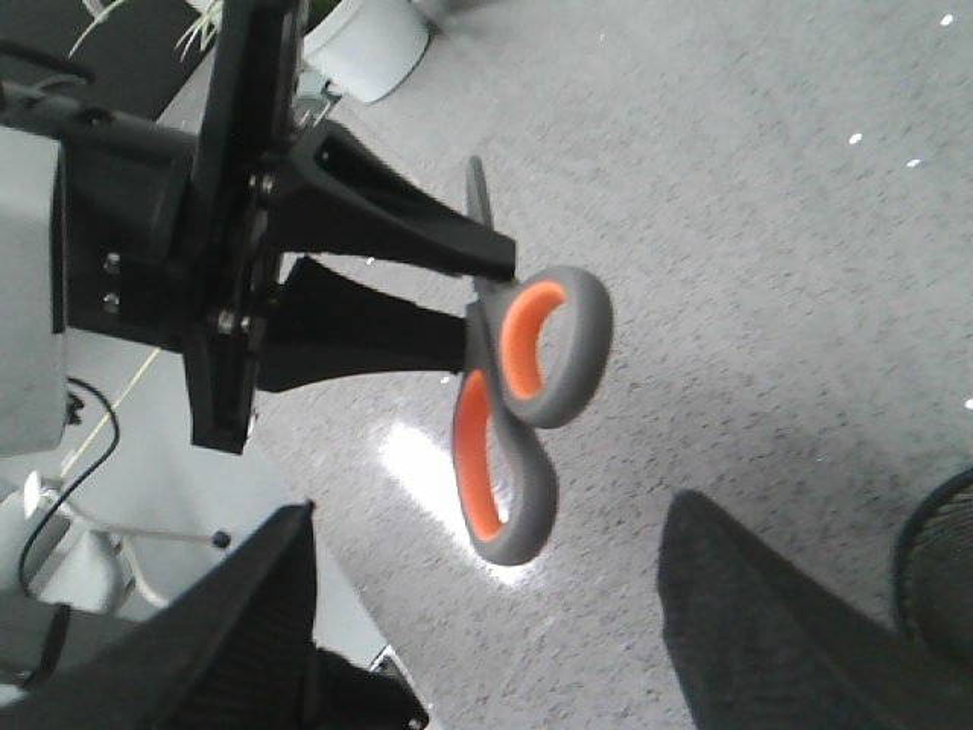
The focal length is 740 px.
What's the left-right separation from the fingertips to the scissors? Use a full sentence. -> Lining my fingers up with the scissors takes a sideways move of 0.004 m to the right.
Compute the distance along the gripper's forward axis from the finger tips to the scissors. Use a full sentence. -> Moving straight along its axis, the tool tip reaches the level of the scissors after 0.074 m.
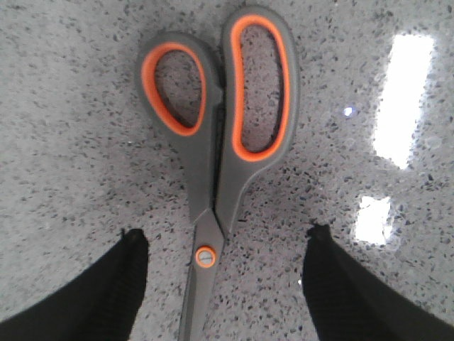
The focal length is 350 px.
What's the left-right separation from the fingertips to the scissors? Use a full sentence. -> Lining my fingers up with the scissors takes a sideways move of 0.004 m to the left.
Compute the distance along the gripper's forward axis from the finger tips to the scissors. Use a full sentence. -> Moving straight along its axis, the tool tip reaches the level of the scissors after 0.058 m.
